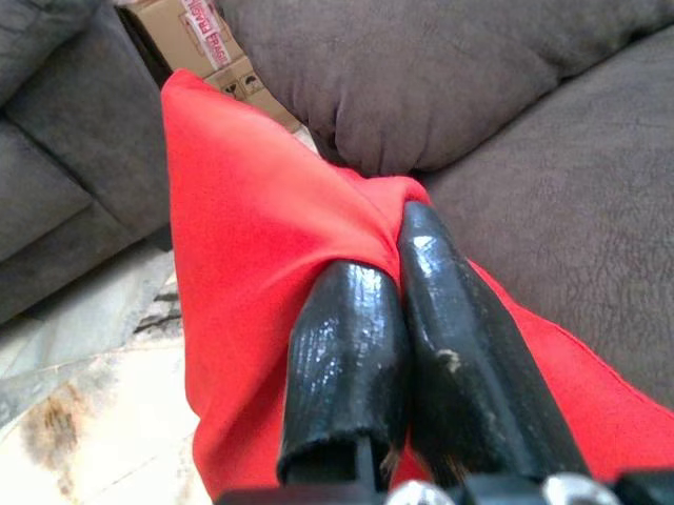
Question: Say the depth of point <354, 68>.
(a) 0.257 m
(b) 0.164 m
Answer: a

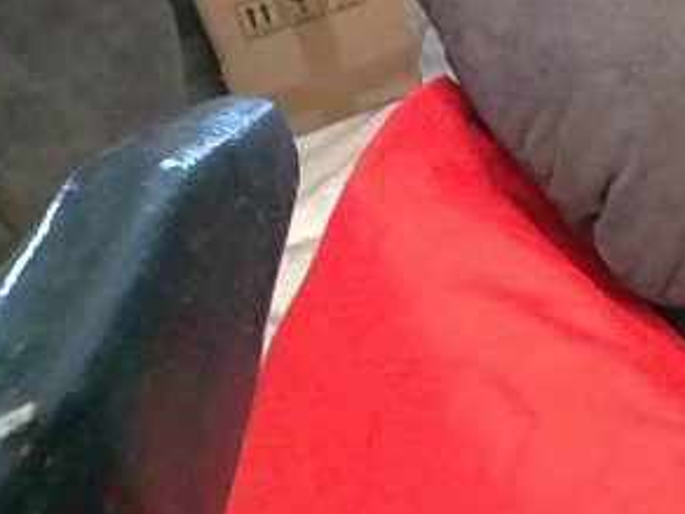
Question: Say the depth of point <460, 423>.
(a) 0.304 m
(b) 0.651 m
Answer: a

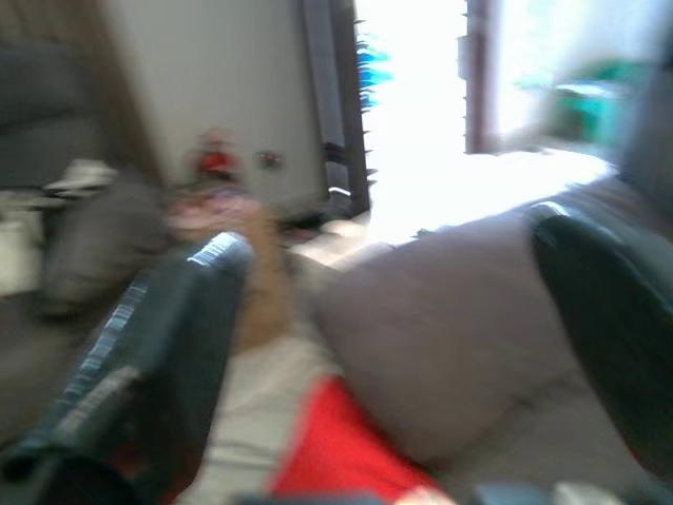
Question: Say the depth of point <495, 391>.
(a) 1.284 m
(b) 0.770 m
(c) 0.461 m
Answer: c

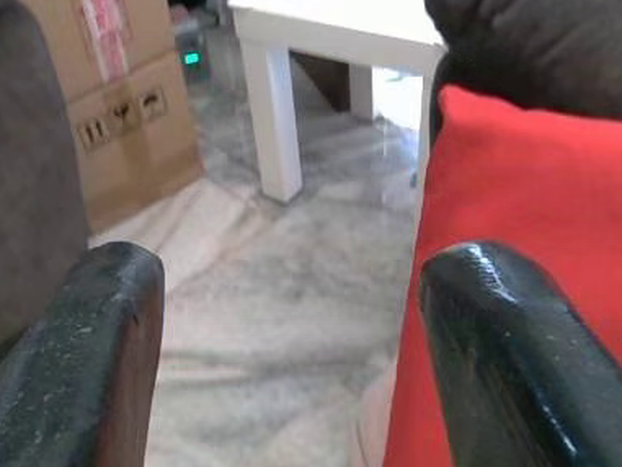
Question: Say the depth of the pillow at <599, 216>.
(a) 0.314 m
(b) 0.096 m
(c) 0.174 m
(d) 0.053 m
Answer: a

